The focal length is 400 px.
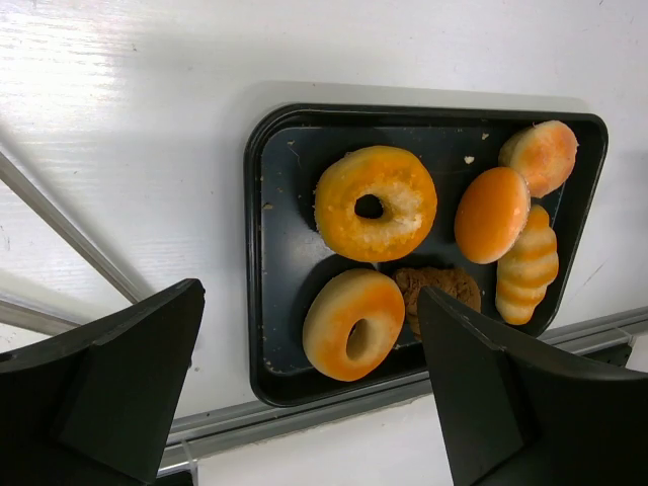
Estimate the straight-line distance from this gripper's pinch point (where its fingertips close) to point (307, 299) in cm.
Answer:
17.6

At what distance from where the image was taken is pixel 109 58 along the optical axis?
213mm

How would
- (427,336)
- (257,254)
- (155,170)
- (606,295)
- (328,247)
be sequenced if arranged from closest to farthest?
(427,336) → (155,170) → (257,254) → (328,247) → (606,295)

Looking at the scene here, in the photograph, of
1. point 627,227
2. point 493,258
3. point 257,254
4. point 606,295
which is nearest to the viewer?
point 257,254

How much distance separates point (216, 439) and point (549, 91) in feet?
1.378

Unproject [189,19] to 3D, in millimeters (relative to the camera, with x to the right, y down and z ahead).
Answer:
(-75, -128, 221)

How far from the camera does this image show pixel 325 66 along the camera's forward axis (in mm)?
261

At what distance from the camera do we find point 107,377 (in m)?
0.087

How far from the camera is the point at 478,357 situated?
0.092 meters

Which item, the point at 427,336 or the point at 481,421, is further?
the point at 427,336

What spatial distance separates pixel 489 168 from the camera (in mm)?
348

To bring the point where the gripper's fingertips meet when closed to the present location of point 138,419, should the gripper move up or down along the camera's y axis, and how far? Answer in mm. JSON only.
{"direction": "down", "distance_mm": 28}

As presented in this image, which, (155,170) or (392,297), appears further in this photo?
(392,297)

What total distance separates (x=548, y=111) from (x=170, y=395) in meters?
0.349

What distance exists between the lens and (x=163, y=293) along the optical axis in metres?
0.129

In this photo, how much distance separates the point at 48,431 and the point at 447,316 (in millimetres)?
96

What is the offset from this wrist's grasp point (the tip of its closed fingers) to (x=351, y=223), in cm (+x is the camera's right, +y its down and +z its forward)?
(2.5, -3.3, 12.3)

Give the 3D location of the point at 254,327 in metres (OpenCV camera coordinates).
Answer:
(-0.050, 0.058, 0.288)

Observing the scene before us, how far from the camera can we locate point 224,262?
0.284 m

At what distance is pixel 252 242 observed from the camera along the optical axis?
264mm

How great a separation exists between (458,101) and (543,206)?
0.158 m

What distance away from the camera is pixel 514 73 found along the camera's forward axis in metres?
0.322

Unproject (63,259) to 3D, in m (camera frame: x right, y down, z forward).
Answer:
(-0.160, 0.008, 0.241)

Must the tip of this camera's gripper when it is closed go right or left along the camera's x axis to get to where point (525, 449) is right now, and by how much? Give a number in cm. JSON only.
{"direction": "right", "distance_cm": 4.2}

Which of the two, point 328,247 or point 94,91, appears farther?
point 328,247

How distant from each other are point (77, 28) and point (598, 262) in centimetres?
54.8

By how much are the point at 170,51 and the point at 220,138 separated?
55 millimetres
